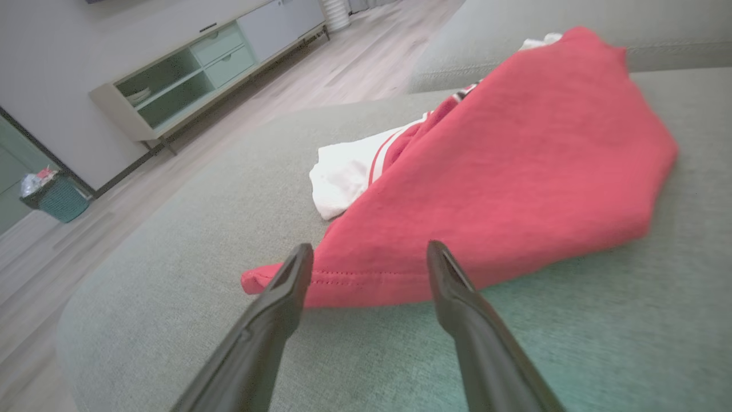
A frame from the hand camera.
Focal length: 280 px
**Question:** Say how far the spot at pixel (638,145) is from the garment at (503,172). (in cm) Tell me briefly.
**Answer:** 7.7 cm

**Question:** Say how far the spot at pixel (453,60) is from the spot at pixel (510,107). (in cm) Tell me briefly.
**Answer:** 40.7 cm

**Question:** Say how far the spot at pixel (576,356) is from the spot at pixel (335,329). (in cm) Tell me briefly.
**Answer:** 11.7 cm

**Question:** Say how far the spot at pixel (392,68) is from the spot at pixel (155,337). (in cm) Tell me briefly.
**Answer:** 172.5 cm

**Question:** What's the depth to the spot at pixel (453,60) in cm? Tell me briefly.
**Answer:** I'd say 48.6 cm.

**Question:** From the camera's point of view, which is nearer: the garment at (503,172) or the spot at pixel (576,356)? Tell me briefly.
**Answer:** The spot at pixel (576,356) is closer to the camera.

